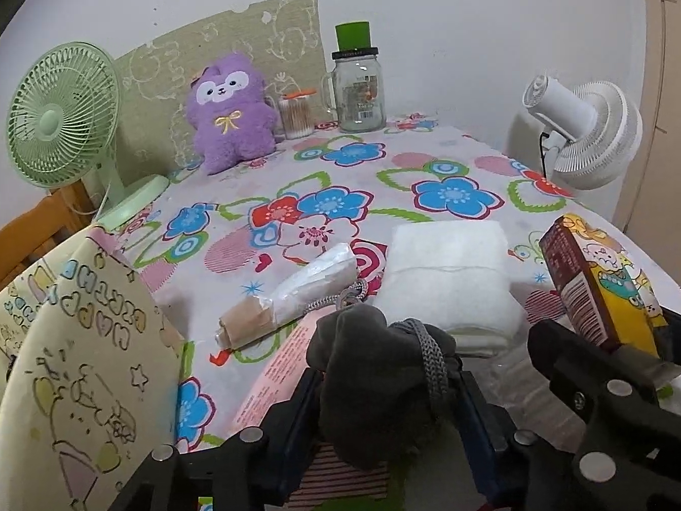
<question>Suppose a depth sensor read the dark grey pouch as exactly as far away as the plastic-wrapped roll, and the reading for the plastic-wrapped roll was accurate. Was the reading for the dark grey pouch too low or too high?</question>
<answer>too high</answer>
<question>Where would you grab the purple plush toy, its right or left side, to pull it in toward the middle of the image?</question>
<answer>right</answer>
<question>Does reaching the plastic-wrapped roll with the camera take a longer move than reaching the dark grey pouch?</question>
<answer>yes</answer>
<question>If a robot told to pick up whichever of the dark grey pouch or the purple plush toy is on the left grabbed the wrong one, which did it grab?</question>
<answer>the dark grey pouch</answer>
<question>If a waterline drawn on the image rose steadily from its bottom edge, which of the dark grey pouch or the plastic-wrapped roll would it reach first?</question>
<answer>the dark grey pouch</answer>
